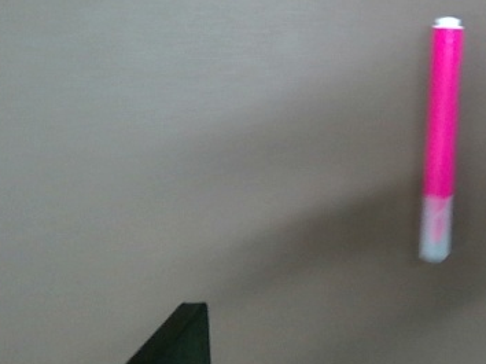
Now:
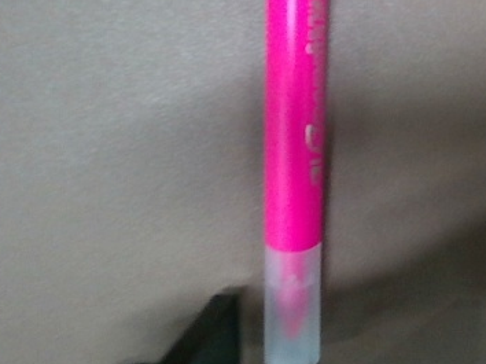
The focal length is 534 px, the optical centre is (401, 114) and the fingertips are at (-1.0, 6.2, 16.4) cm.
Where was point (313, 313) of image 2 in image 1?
[447, 231]
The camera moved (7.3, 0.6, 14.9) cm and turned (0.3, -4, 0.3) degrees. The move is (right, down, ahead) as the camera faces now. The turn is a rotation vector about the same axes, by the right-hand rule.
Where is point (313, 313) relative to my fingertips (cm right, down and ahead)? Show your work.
Match in image 1: (447, 231)
Lens distortion: small
With the camera's turn undone = (447, 231) rotated by (-0.3, 4, -0.3) degrees = (486, 235)
Disparity in x = 486 − 313 = 173 px
Pixels from centre = 486 − 401 = 85 px
Depth = (focal length × move right − pixels from centre × move ahead) / disparity = (534 × 7.3 − 85 × 14.9) / 173 = (3898.2 − 1266.5) / 173 = 2631.7 / 173 = 15.2 cm
Right of the camera = (x − centre x) × depth / focal length = (313 − 401) × 15.2 / 534 = -2.5 cm
Down from the camera = (y − centre y) × depth / focal length = (313 − 114) × 15.2 / 534 = 5.7 cm
Offset = (right, down, depth) − fingertips = (-2.5, 5.7, 15.2) − (-1.0, 6.2, 16.4) = (-1.5, -0.5, -1.2) cm
Would the fingertips close on that exact spot? yes
